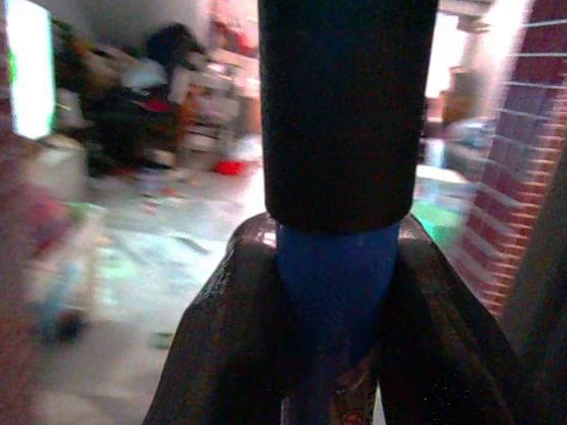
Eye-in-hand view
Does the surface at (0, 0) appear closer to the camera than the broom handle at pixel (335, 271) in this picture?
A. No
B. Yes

A

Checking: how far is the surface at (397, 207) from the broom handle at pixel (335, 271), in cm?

1.4 cm

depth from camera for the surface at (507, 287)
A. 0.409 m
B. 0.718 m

B

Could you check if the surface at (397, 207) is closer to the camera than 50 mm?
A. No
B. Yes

A

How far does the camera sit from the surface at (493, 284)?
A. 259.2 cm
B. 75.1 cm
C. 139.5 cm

B

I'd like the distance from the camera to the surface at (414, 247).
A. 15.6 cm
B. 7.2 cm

B

